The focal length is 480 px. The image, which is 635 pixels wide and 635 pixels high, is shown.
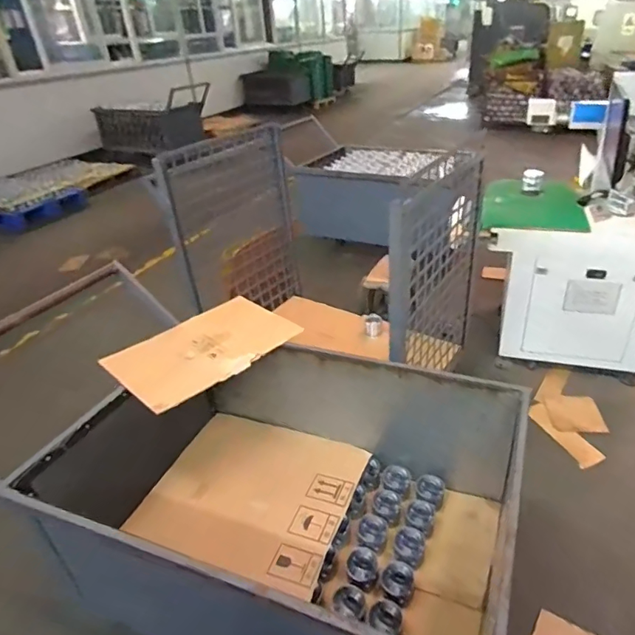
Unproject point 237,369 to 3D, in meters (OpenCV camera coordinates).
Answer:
(-0.236, 0.159, 1.479)

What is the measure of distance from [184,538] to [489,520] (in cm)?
91.8

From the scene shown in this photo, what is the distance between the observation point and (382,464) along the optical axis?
1661mm

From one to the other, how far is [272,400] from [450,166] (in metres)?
1.00

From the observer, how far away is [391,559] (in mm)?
1358

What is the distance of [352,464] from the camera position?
160.7cm

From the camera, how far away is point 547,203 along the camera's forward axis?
2.36 metres

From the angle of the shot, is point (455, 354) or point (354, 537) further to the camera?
point (455, 354)

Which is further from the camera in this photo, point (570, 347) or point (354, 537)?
point (570, 347)

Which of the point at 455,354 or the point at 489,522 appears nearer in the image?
the point at 489,522

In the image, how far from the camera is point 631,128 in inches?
76.69

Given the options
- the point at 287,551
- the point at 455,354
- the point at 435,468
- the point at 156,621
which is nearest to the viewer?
the point at 156,621

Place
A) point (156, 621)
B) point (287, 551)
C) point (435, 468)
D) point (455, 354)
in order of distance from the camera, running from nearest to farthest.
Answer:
point (156, 621) < point (287, 551) < point (435, 468) < point (455, 354)

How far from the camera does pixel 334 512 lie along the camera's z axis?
1.45m

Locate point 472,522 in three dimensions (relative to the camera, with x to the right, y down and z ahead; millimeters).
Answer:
(493, 652, 1471)

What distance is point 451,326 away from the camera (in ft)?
7.14

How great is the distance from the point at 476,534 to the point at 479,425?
0.34 m

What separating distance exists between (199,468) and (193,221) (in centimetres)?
110.6

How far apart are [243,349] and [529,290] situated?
142.2 centimetres

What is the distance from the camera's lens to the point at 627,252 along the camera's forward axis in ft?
6.49

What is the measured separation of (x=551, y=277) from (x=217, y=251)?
1595mm

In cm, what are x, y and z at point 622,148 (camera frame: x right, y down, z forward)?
(114.8, -63.8, 170.3)

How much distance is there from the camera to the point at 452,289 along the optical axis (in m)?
2.00
